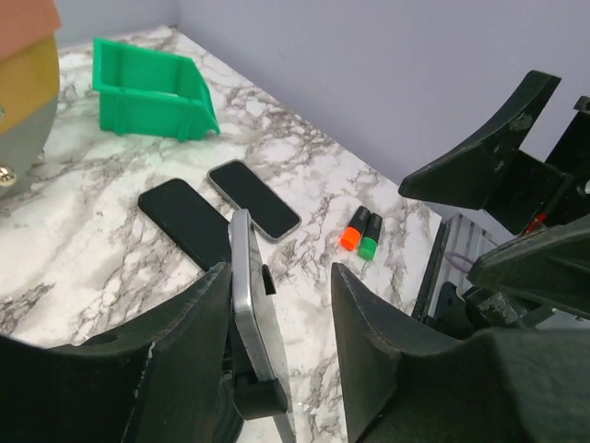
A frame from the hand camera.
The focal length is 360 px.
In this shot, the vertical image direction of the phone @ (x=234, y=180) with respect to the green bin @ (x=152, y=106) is down.
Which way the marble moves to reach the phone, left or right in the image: right.
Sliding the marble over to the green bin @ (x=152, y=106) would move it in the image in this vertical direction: up.
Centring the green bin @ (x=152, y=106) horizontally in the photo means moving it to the right.
